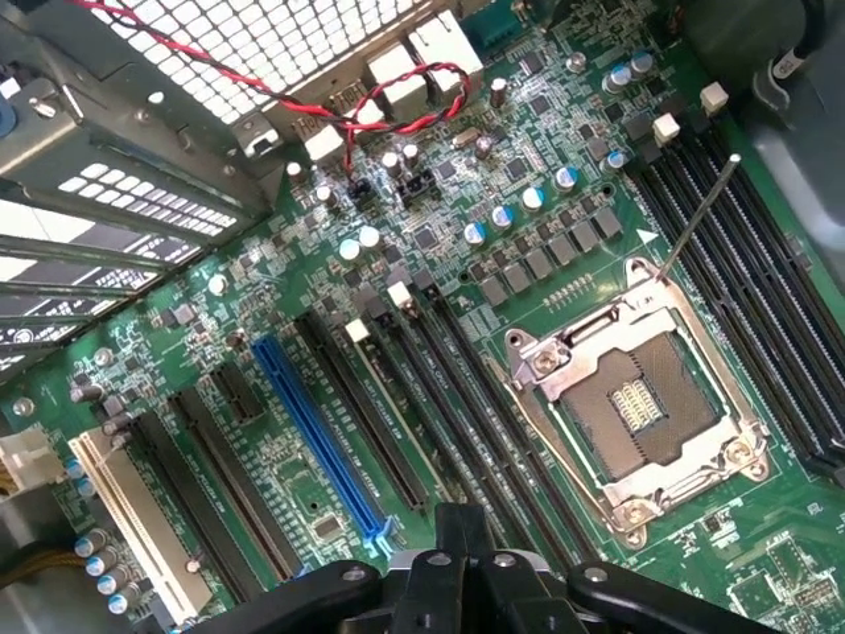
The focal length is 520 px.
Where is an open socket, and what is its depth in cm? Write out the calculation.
Pixel: (648, 402)
Edge pixels: (586, 316), (690, 497)
Apparent size = √((690 − 586)² + (497 − 316)²) = 209 px
Real size ≈ 8.3 cm
Depth = focal length × real size / apparent size = 520 × 8.3 / 209 = 20.7 cm
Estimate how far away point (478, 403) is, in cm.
21.1
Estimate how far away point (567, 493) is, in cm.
21.2
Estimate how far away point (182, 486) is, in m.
0.21
